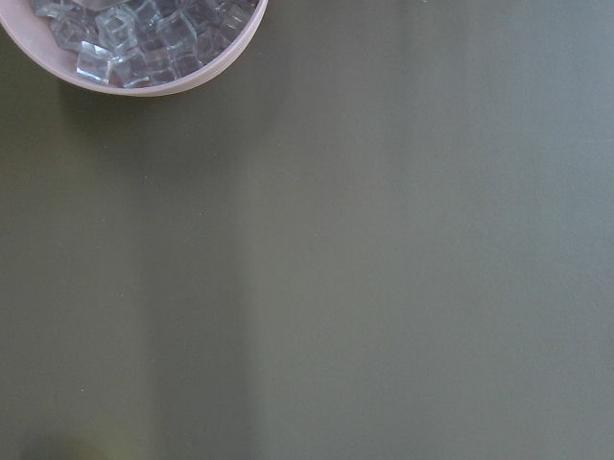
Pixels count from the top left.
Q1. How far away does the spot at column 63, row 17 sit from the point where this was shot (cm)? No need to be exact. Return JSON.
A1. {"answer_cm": 33}

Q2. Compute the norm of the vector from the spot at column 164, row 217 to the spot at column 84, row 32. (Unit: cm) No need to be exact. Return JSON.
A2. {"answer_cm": 16}

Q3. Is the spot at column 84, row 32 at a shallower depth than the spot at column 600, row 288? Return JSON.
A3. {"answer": true}

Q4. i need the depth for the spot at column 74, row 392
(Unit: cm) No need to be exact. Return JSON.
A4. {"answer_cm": 41}

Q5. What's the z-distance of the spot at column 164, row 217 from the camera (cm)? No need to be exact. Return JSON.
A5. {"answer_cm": 40}

